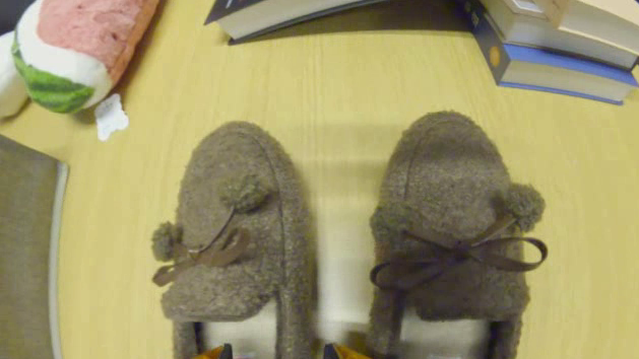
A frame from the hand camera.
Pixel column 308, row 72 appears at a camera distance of 27.3 cm.
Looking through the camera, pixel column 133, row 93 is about 29.8 cm away.
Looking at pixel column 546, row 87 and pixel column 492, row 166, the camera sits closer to pixel column 492, row 166.
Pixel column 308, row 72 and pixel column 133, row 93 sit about 18.7 cm from each other.
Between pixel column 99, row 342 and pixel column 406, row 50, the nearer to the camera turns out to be pixel column 99, row 342.
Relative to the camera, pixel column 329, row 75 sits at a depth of 26.9 cm.
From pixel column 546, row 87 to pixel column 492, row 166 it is 18.1 cm.
